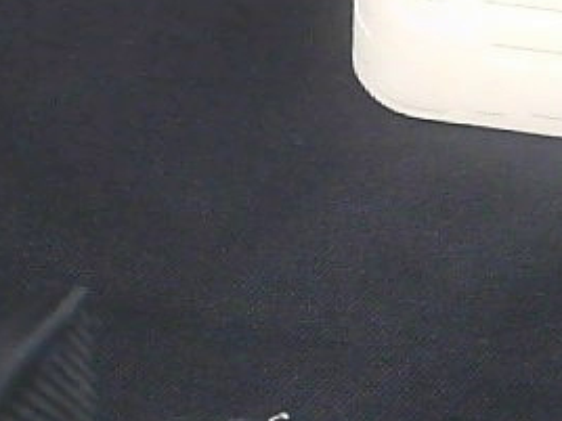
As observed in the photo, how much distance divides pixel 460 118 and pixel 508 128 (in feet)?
0.069

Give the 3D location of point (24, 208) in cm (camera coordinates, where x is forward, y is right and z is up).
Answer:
(40.6, -9.6, 0.1)

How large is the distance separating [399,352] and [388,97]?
109 mm

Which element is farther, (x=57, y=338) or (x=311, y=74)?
(x=311, y=74)

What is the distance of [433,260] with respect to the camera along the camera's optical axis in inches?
15.95

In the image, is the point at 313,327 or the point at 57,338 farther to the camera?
the point at 313,327

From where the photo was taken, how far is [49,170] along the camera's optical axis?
16.37 inches

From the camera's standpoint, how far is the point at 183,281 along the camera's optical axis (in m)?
0.394

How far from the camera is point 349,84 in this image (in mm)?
449

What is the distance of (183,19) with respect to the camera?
46.3 centimetres

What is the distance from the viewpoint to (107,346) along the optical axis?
1.244 feet

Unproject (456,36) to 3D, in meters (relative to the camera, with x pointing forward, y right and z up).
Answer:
(0.387, 0.066, 0.065)

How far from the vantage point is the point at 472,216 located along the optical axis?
41.7 cm

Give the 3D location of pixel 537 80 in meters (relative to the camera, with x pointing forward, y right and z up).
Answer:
(0.405, 0.101, 0.051)

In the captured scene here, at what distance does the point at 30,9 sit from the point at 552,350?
0.856ft

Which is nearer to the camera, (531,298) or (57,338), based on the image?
(57,338)

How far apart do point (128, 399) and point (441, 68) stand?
0.168 m

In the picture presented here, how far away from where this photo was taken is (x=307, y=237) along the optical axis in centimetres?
40.7

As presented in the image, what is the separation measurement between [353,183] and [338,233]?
0.025 meters

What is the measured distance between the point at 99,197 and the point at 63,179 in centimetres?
1.6

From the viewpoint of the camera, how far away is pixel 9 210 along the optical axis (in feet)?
1.327
